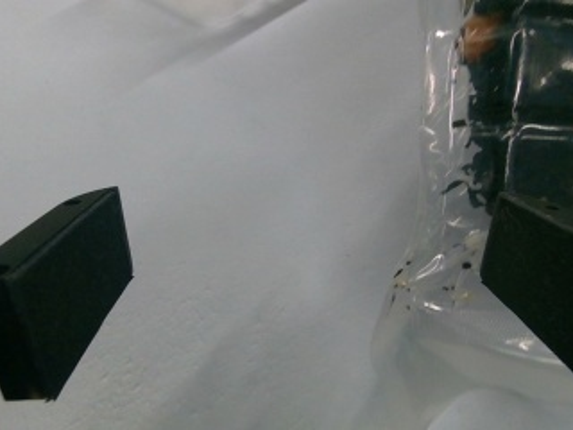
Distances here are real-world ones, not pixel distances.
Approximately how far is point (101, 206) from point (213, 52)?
0.191m

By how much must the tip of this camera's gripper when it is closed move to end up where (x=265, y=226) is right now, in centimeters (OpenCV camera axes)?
(-1.7, 0.3, 5.6)

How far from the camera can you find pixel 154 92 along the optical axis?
0.226 meters

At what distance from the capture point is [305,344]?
5.44 inches

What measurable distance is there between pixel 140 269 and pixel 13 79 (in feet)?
0.579

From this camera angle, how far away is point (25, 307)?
0.063 metres

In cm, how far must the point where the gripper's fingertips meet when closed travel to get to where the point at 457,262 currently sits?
5.3

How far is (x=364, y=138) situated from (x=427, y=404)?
0.401 ft

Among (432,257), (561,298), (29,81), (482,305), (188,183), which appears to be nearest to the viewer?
(561,298)

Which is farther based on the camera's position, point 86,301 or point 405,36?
point 405,36

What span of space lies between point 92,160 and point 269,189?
9.4 cm

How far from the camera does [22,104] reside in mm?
225

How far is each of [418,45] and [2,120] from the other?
25.0cm

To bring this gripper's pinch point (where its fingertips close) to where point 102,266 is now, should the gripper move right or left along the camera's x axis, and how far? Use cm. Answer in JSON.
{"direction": "left", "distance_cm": 4.8}

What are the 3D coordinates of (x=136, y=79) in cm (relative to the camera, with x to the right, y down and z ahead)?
(-9.1, -8.2, 23.4)

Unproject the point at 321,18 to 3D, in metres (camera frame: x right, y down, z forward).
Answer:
(0.024, -0.133, 0.263)

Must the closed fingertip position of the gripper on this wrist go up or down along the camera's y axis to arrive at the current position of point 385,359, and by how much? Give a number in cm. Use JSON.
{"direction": "down", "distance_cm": 4.8}

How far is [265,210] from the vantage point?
173mm

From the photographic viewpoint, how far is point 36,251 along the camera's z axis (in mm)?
67

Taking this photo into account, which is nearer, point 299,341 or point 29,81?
point 299,341

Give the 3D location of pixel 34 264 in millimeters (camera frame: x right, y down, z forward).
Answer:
(-43, 8, 65)

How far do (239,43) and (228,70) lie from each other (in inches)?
1.15

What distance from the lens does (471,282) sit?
123 millimetres

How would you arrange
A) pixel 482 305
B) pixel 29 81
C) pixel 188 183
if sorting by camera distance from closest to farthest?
1. pixel 482 305
2. pixel 188 183
3. pixel 29 81

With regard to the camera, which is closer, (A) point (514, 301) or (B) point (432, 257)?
(A) point (514, 301)

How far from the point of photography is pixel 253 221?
0.170 meters

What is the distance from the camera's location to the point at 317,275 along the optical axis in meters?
0.154
